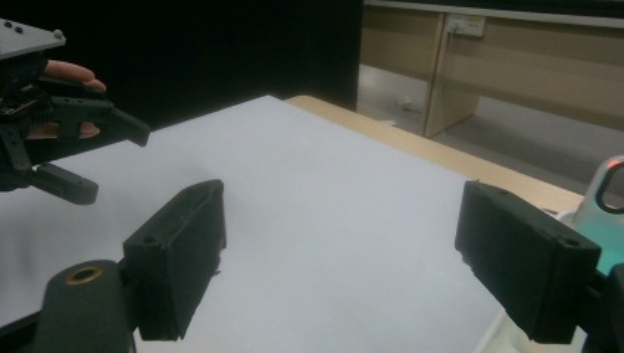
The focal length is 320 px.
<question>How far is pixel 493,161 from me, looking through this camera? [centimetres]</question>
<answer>The camera is 166.6 cm from pixel 493,161.</answer>
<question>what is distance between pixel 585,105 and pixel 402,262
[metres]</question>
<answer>Looks like 1.451 m.</answer>
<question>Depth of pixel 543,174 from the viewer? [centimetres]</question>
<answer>About 155.6 cm.</answer>
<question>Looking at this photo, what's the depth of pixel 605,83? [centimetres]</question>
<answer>The depth is 120.6 cm.</answer>
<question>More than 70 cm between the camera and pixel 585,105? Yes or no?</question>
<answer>Yes</answer>
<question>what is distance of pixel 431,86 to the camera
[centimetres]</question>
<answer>It's 172.2 cm away.</answer>
